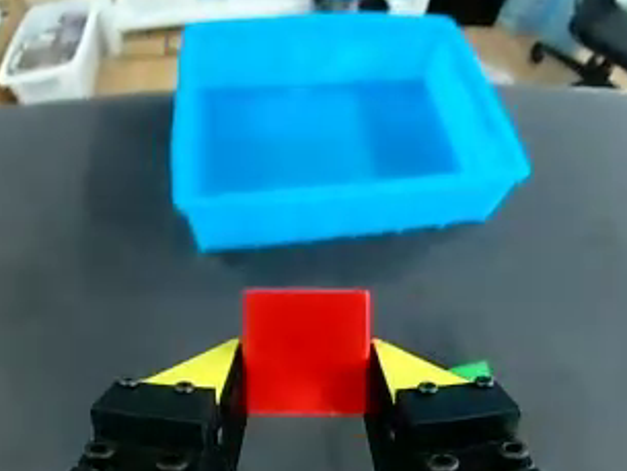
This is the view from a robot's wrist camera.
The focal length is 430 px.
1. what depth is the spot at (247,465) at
About 0.235 m.
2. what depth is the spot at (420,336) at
About 0.283 m.
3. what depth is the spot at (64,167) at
About 0.316 m.
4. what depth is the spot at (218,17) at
About 1.309 m.
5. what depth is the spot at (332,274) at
About 0.298 m.
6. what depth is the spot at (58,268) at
About 0.278 m.
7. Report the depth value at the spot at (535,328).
About 0.290 m.
